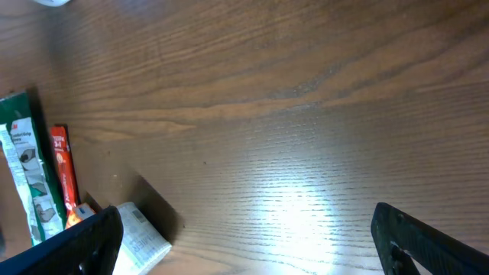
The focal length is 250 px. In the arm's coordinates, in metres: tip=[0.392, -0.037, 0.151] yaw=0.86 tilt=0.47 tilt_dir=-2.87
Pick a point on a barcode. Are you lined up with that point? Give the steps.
Barcode: pixel (136, 213)
Spot straight below the gripper: (308, 146)
Error right in the picture ≈ -0.214 m
Error up in the picture ≈ -0.106 m
Picture right, in the arm's axes = (cos(yaw), sin(yaw)) = (cos(0.86), sin(0.86)) = (0.652, 0.758)
Picture up, in the arm's axes = (-sin(yaw), cos(yaw)) = (-0.758, 0.652)
Move = error right · picture right + error up · picture up = -0.214 · (0.652, 0.758) + (-0.106) · (-0.758, 0.652) = (-0.059, -0.231) m
Target = tip + move = (0.392, -0.037) + (-0.059, -0.231) = (0.333, -0.268) m
Distance to move = √((-0.059)² + (-0.231)²) = 0.238 m
Lined up (within 0.02 m)? 0.238 ≥ 0.02, so no
